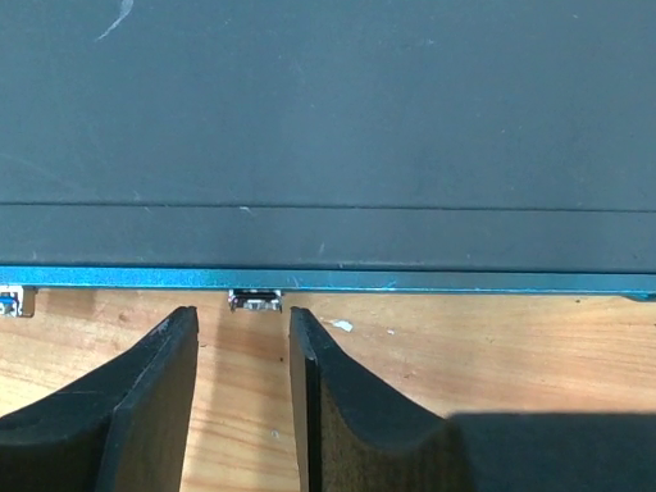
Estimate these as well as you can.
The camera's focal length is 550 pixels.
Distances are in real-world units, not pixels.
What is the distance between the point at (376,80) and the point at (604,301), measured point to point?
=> 10.7 cm
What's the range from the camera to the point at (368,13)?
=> 15.0 cm
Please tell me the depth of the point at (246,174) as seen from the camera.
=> 14.0 cm
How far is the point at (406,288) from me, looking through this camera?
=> 14.0 cm
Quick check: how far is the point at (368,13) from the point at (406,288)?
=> 7.4 cm
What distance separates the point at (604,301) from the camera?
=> 19.0 cm
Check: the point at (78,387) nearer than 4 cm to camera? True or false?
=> False
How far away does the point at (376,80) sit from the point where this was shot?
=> 14.8 cm
